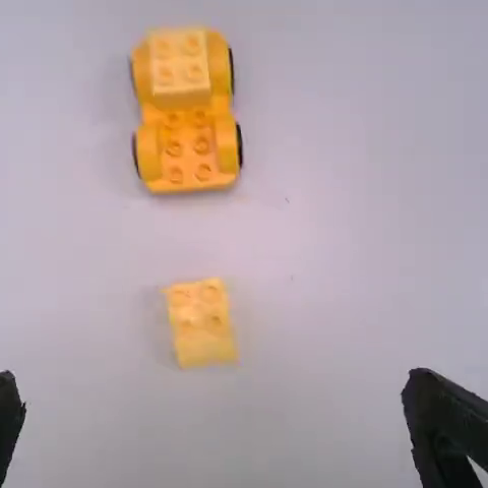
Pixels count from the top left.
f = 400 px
How do I reposition the tool tip sideways and up or down so it's aimed at the lighter yellow block?
That's 1.8 centimetres to the left and 6.8 centimetres up.
How far is the yellow brick laterally from where the fingertips are?
0.6 centimetres to the left or so.
how far forward along the approach axis is the yellow brick relative to the finger tips
About 10.2 centimetres, forward only.
How far forward of the tool tip is the lighter yellow block, along the tool axis?
Approximately 16.7 centimetres.
